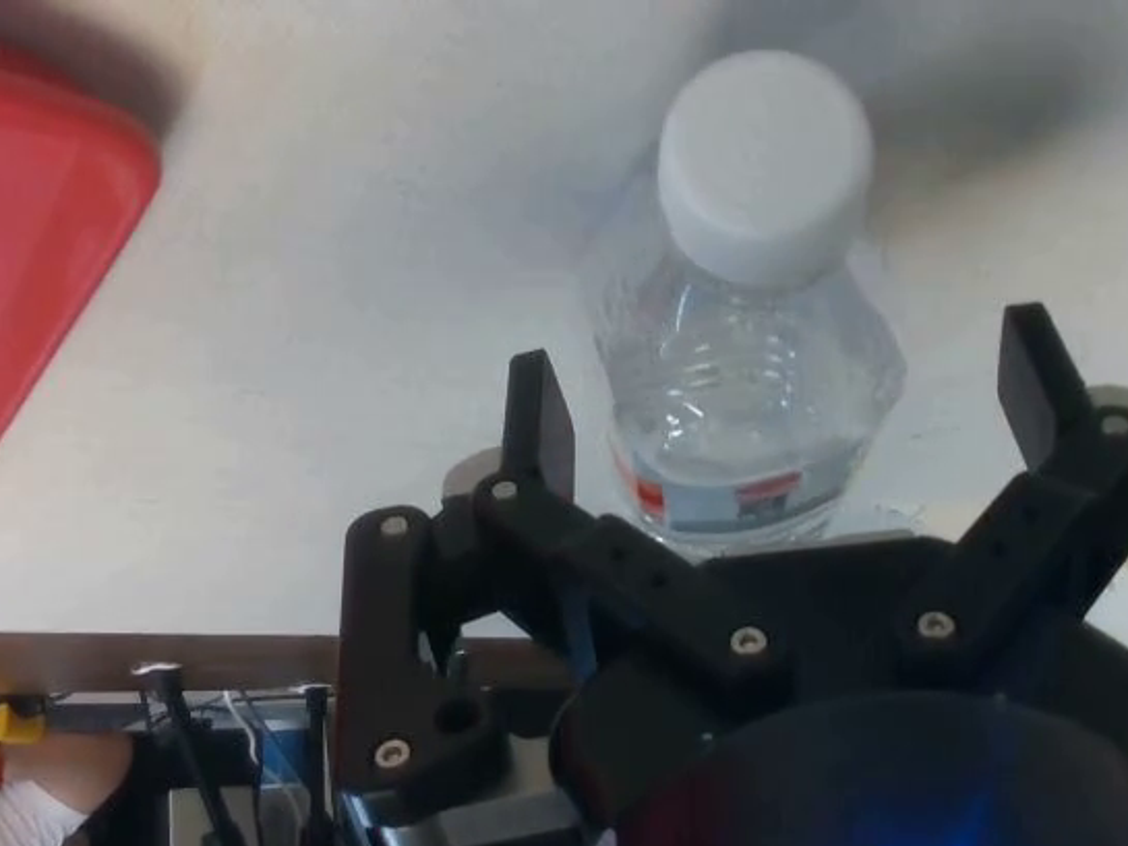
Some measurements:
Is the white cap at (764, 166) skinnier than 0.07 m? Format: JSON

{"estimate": true}

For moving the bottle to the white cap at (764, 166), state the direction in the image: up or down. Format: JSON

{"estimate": "up"}

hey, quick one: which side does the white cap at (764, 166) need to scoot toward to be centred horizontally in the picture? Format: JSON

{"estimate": "left"}

